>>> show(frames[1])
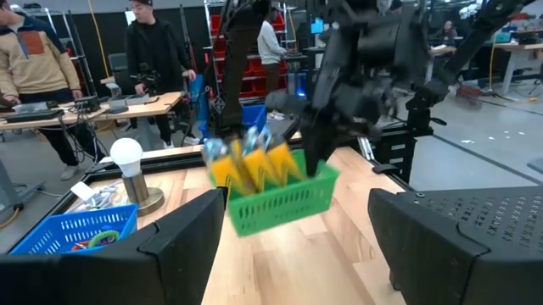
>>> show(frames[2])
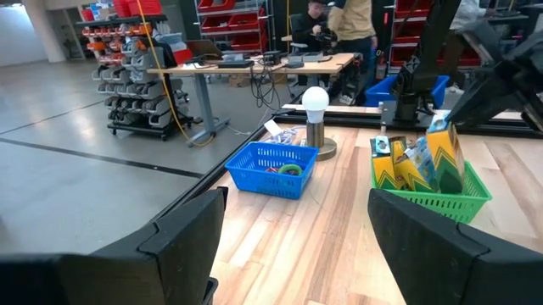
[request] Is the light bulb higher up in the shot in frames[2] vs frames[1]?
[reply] Yes.
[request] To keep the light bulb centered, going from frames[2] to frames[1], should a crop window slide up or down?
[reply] Down.
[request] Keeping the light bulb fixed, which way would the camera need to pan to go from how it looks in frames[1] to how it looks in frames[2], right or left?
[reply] Left.
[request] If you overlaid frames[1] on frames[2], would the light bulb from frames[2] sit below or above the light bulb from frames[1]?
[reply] Above.
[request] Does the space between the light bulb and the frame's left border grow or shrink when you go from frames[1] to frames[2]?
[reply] Grow.
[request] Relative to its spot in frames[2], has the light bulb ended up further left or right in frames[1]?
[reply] Left.
